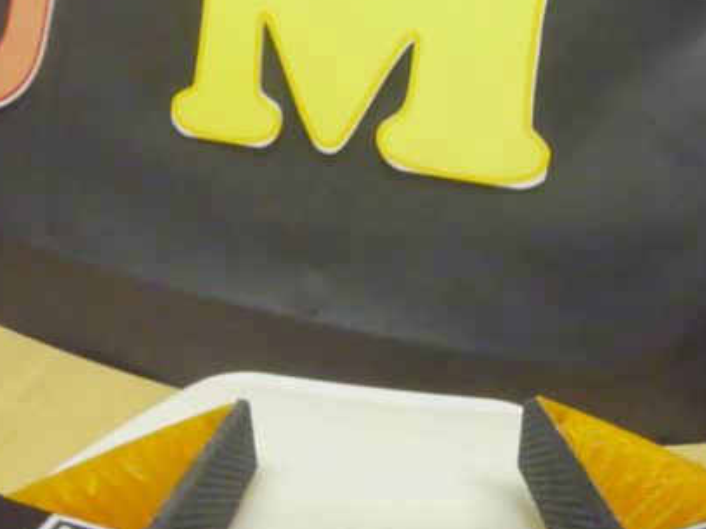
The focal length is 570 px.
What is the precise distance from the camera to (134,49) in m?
0.461

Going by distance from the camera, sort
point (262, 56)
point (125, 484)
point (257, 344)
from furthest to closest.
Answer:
point (257, 344) → point (262, 56) → point (125, 484)

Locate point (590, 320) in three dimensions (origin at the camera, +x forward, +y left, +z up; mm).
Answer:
(471, -212, -64)

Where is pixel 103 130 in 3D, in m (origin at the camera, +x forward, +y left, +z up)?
(0.505, 0.255, 0.141)

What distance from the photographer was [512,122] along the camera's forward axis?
16.51 inches

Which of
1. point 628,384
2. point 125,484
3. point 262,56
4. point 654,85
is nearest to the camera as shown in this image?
point 125,484

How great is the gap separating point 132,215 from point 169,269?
7.3 cm

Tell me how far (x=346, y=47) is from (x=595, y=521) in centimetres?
42.4

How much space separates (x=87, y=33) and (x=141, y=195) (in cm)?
19.4

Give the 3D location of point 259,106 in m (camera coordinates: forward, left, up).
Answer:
(0.463, 0.084, 0.154)

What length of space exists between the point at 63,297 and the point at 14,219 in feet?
0.398

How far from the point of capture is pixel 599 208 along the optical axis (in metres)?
0.425

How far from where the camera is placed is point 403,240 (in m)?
0.495

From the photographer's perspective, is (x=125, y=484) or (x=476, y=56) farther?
(x=476, y=56)

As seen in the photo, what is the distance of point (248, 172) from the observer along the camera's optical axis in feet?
1.624

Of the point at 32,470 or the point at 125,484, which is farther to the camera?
the point at 32,470

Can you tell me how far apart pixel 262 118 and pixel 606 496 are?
442mm

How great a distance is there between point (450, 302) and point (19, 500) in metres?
0.450

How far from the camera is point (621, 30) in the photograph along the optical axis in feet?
1.177

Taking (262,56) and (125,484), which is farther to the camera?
(262,56)

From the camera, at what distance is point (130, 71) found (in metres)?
0.472

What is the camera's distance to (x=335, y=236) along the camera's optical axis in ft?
1.665

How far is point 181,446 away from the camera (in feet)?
0.420
